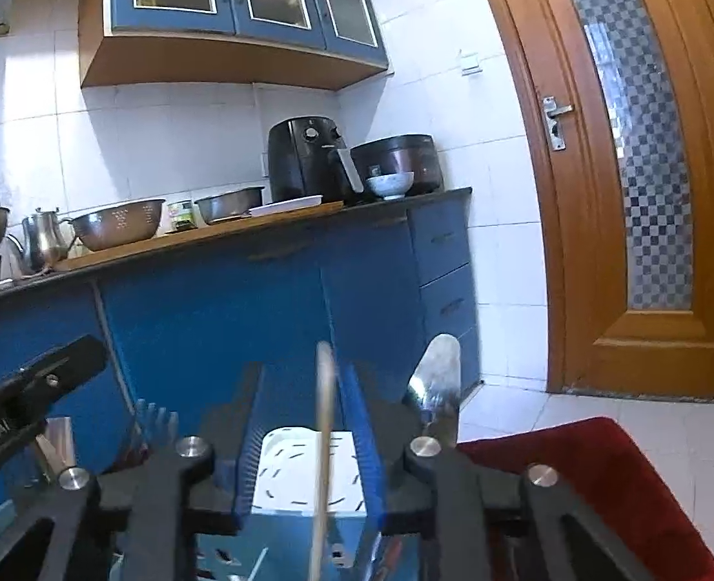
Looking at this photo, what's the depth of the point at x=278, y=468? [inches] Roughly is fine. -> 9 inches.
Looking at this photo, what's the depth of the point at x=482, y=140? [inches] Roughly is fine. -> 52 inches.
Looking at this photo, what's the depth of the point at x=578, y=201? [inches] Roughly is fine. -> 46 inches.
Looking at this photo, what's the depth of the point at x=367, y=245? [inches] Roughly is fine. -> 40 inches.
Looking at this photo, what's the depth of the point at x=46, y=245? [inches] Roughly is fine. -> 29 inches.
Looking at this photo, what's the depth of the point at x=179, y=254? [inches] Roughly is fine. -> 25 inches.
